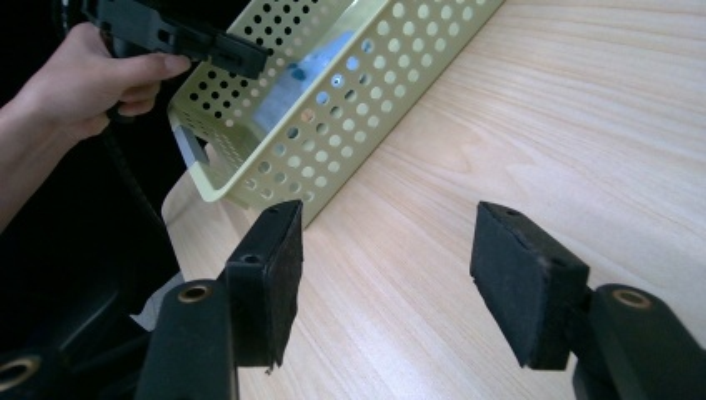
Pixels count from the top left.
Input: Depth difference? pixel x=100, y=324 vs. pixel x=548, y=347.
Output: 27.6 cm more distance.
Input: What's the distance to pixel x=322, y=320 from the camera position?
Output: Its depth is about 24.7 cm.
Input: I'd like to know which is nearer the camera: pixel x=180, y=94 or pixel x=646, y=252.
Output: Pixel x=646, y=252 is in front.
